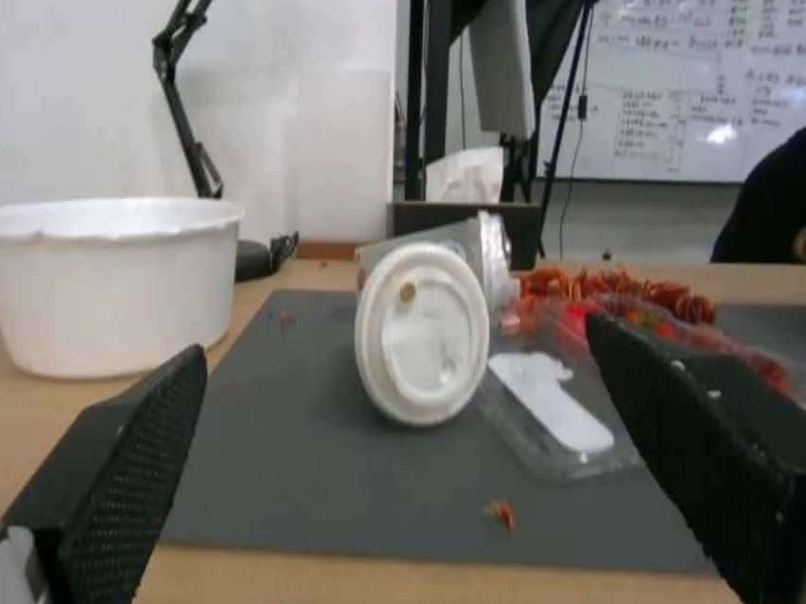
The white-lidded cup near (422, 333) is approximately 8.8 centimeters in width.
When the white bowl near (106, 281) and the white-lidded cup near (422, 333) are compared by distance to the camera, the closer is the white-lidded cup.
